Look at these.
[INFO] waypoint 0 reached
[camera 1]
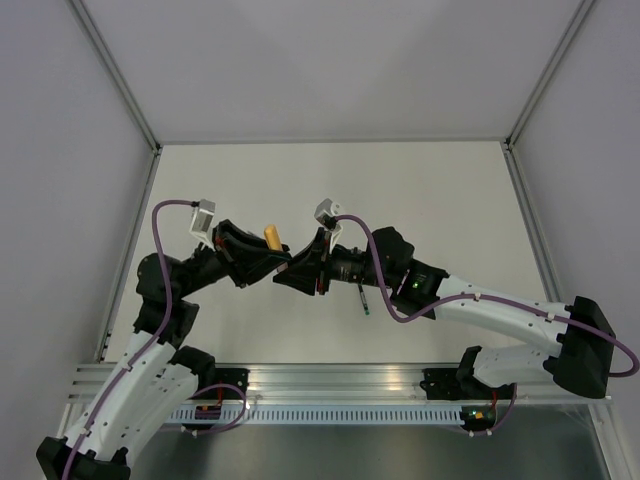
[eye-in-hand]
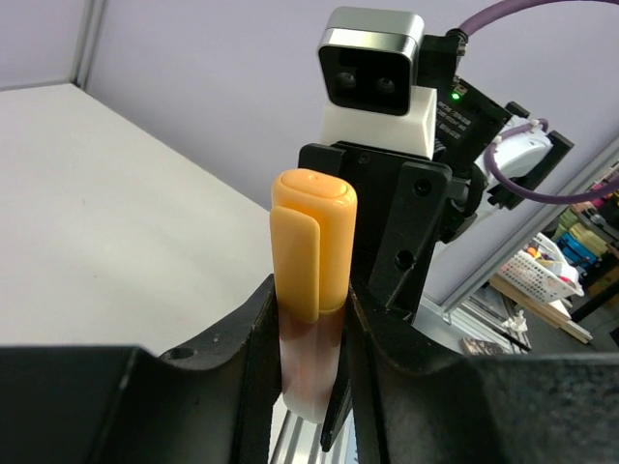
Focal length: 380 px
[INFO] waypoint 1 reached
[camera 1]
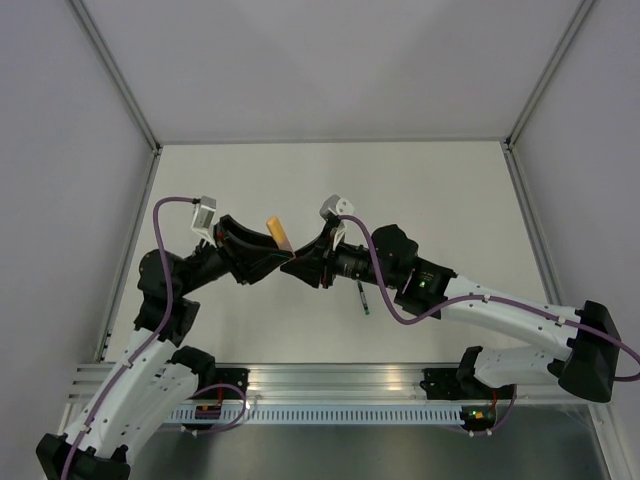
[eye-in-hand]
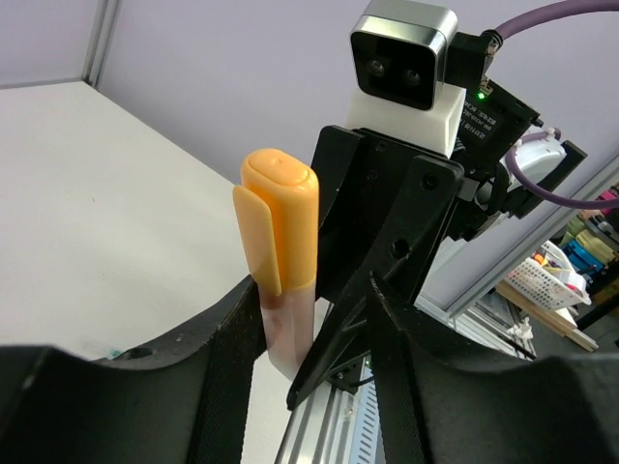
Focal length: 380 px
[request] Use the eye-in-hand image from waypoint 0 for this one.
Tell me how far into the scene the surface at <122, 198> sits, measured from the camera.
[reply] Roughly 64.2 centimetres
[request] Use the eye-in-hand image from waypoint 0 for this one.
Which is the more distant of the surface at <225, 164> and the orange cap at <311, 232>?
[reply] The surface at <225, 164>
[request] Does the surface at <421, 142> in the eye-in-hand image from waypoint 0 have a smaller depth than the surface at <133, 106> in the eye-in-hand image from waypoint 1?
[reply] Yes
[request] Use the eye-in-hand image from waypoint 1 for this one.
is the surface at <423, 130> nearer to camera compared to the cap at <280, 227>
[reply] No
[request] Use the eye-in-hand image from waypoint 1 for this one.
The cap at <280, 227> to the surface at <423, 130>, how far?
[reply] Roughly 11.1 centimetres
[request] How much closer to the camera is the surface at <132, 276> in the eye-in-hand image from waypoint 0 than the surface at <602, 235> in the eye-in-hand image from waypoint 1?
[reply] 386.0 centimetres
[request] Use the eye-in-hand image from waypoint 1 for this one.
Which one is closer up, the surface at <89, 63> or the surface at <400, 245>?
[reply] The surface at <400, 245>
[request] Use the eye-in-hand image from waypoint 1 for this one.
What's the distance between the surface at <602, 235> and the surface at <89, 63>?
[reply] Roughly 526.2 centimetres
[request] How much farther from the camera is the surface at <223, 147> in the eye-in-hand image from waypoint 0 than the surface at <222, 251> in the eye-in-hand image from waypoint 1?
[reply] 21.8 centimetres
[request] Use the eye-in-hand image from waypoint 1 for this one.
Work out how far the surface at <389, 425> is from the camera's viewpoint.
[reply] Roughly 10.1 centimetres
